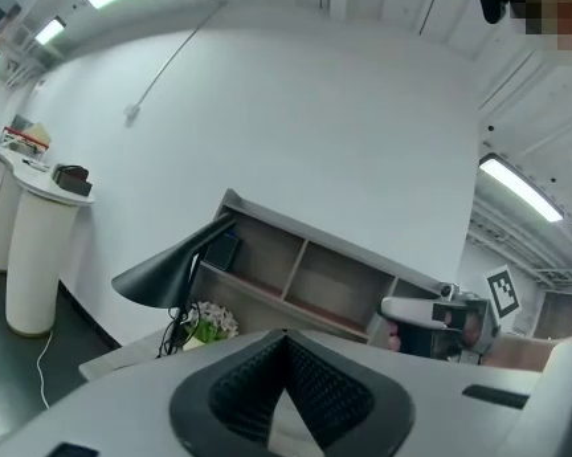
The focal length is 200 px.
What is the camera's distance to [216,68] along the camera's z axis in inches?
37.60

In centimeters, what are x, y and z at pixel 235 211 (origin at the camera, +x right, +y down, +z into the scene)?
(-18.1, -6.1, 69.5)

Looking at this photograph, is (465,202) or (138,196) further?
(138,196)

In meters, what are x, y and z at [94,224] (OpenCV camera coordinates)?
(-1.123, -0.025, 0.903)

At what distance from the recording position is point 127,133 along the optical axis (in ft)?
3.16

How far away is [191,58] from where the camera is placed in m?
1.00

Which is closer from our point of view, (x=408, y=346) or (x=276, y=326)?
(x=408, y=346)

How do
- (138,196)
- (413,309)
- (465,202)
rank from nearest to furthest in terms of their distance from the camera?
(413,309) < (465,202) < (138,196)

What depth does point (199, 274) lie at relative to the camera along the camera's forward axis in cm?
69.8

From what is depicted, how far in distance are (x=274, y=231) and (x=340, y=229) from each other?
25.3cm

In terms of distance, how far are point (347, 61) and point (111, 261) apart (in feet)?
5.40

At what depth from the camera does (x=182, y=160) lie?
881 mm

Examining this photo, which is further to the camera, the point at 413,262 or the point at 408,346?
the point at 413,262

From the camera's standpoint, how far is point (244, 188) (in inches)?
32.30

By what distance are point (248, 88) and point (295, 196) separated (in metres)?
0.65

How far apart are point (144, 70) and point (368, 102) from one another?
5.073ft

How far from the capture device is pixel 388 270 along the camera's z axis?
1.915ft

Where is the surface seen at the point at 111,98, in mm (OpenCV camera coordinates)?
(-1305, -985, 1051)

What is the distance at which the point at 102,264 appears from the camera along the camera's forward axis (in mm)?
860

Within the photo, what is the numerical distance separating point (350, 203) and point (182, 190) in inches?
29.32

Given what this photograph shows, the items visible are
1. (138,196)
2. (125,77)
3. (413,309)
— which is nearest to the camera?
(413,309)

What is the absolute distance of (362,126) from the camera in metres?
0.80

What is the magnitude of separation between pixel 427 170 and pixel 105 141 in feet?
6.05
